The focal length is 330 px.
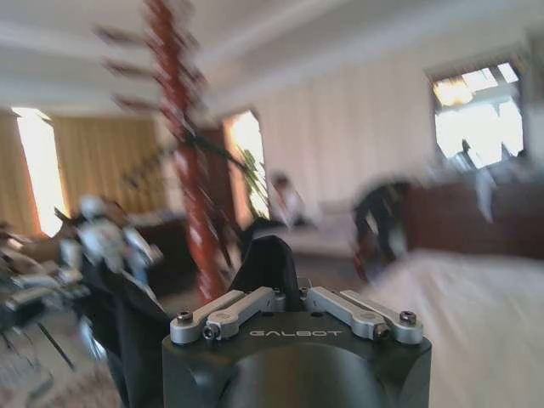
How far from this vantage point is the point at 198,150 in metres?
0.930

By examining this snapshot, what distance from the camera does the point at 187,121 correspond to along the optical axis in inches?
36.17
